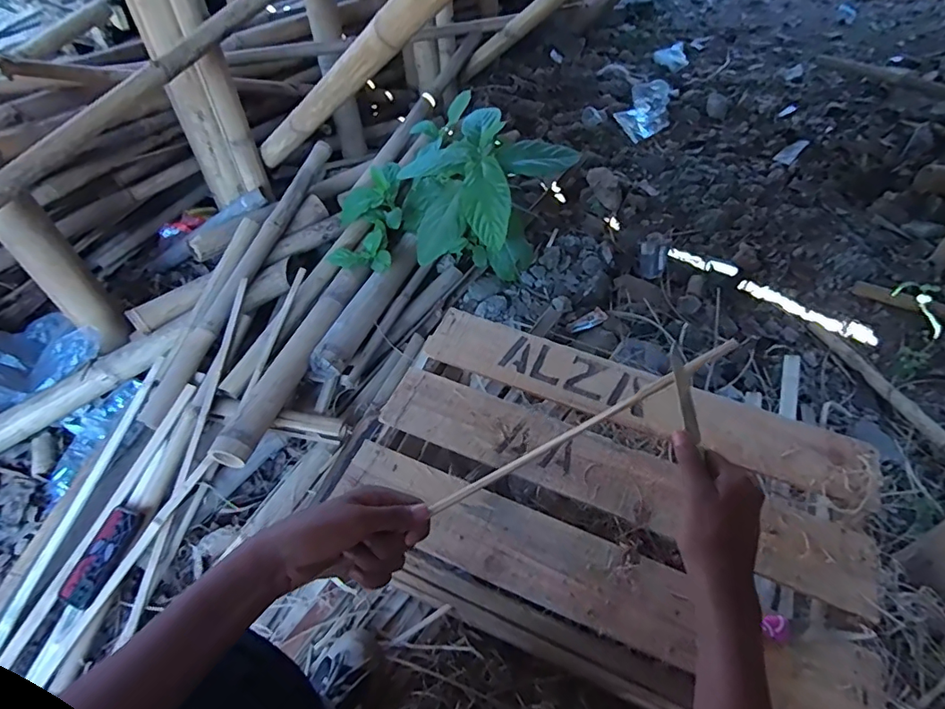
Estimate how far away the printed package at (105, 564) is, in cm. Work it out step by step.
Edges: (133, 509), (69, 605)
Actual span ≈ 20.7 cm
Span in pixels = √((133 - 69)² + (605 - 509)²) = 115 px
Focal length ≈ 500 px
Depth = focal length · actual span / span in pixels = 500 · 20.7 / 115 = 90.0 cm
